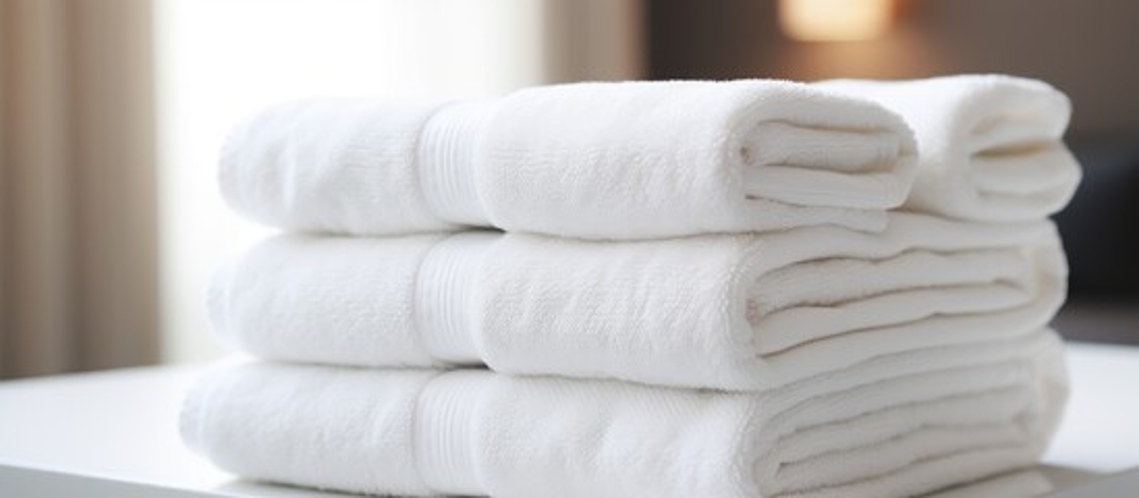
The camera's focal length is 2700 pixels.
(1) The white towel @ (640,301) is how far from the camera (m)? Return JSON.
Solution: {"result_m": 1.21}
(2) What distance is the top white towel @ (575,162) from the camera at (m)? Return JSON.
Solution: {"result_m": 1.24}
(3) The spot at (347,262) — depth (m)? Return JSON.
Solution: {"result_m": 1.36}
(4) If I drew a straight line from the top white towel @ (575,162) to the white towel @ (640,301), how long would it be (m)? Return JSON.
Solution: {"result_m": 0.07}
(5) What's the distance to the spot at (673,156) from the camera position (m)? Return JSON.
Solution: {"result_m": 1.20}
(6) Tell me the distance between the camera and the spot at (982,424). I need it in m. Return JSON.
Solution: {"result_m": 1.40}
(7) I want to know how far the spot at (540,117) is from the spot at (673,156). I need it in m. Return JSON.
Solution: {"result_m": 0.09}
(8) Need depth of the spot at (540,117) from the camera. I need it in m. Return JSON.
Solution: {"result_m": 1.27}
